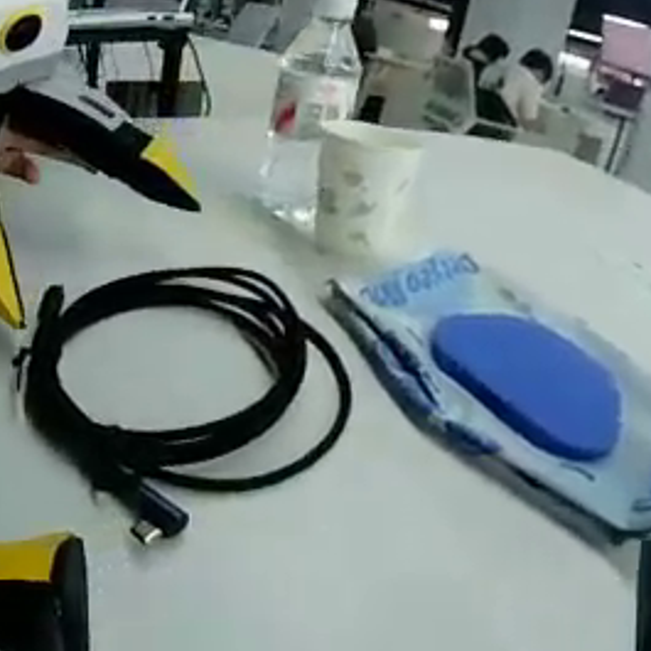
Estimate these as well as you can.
(1) In a horizontally flipped copy of this photo, which side of the paper cup would the blue tissue pack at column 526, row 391 be on: right or left?
Solution: Left.
(2) If a flashlight at the paper cup were aimed straight at the blue tissue pack, which way across the photo would its beam point, left or right?
Solution: Right.
